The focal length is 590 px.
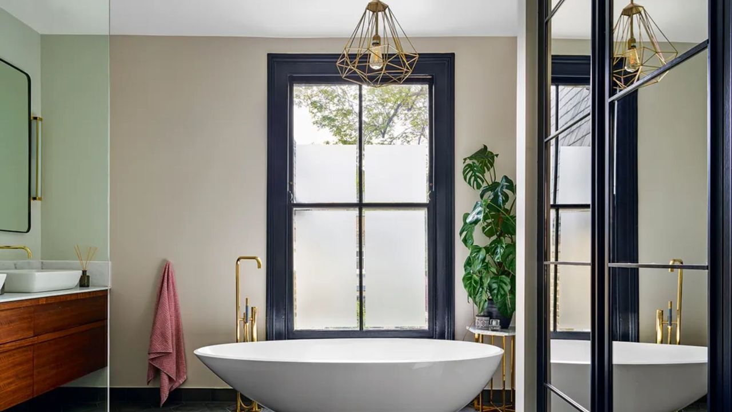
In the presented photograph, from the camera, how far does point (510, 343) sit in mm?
3945

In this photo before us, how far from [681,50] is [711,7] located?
0.14m

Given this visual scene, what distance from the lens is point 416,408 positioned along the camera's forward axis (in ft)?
10.2

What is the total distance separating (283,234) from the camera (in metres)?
4.08

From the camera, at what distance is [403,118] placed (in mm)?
4184

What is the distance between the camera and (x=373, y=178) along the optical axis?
13.7 feet

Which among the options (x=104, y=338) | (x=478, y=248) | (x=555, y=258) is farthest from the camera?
(x=478, y=248)

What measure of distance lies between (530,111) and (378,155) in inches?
70.0

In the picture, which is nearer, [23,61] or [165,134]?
[23,61]

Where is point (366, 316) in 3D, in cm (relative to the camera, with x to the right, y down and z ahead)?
(0, 77, 413)

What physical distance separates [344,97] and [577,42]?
231 cm

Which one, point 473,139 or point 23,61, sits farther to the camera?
point 473,139

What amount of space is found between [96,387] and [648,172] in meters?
1.53

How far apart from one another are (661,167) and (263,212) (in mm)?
2974

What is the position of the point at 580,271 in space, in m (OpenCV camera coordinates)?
(0.74, 0.23, 2.04)

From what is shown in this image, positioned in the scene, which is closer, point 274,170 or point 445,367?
point 445,367

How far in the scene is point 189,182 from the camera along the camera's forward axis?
4.08 metres

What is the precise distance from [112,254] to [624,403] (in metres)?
3.40

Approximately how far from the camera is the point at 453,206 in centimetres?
407

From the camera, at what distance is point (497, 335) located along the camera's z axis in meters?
3.72

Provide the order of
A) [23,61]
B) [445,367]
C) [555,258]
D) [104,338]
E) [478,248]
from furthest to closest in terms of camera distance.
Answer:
1. [478,248]
2. [445,367]
3. [555,258]
4. [104,338]
5. [23,61]

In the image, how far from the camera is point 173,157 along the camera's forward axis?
4.09m

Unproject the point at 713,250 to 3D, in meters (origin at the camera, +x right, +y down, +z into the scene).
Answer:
(0.74, 0.10, 1.25)
